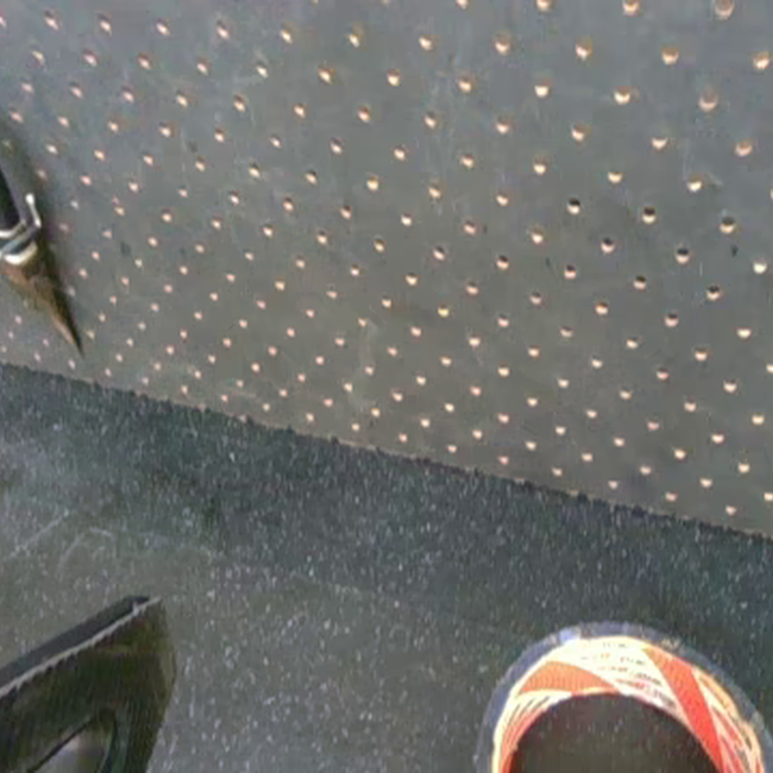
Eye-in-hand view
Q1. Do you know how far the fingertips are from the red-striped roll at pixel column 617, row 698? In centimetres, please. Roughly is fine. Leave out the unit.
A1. 19

